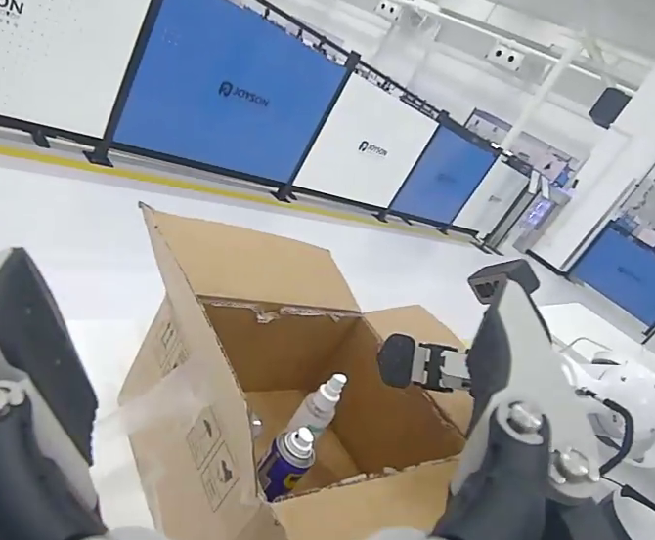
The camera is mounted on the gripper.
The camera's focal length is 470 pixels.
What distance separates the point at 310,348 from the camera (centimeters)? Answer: Around 66.6 centimeters.
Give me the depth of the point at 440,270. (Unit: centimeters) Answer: That's 430.6 centimeters.
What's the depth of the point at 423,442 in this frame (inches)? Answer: The point at 423,442 sits about 23.1 inches away.
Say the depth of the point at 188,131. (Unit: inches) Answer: Looks like 107.6 inches.
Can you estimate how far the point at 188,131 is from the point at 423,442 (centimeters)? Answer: They're about 257.5 centimeters apart.
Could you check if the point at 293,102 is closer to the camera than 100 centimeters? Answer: No
